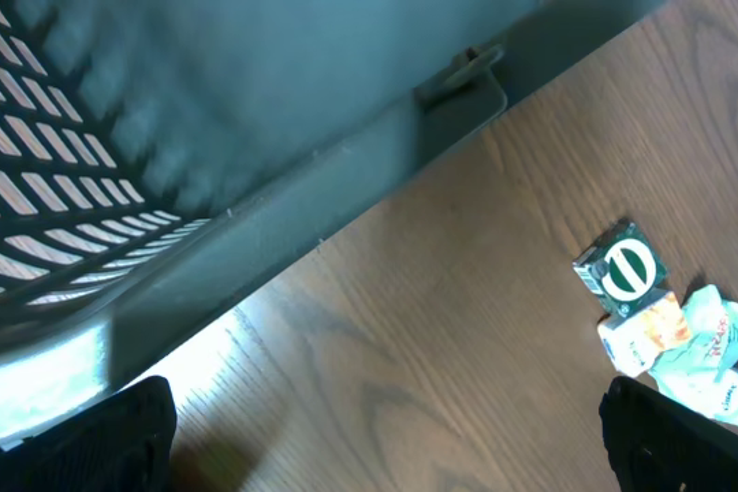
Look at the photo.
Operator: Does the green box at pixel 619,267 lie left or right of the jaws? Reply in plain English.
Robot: Relative to the end effector, the green box at pixel 619,267 falls on the right.
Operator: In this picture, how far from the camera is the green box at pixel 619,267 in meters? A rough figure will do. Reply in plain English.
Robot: The distance from the camera to the green box at pixel 619,267 is 0.40 m.
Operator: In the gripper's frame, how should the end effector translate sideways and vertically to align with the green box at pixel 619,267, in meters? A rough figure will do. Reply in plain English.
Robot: The alignment correction needed for the green box at pixel 619,267 in the gripper's frame is 0.21 m to the right and 0.12 m down.
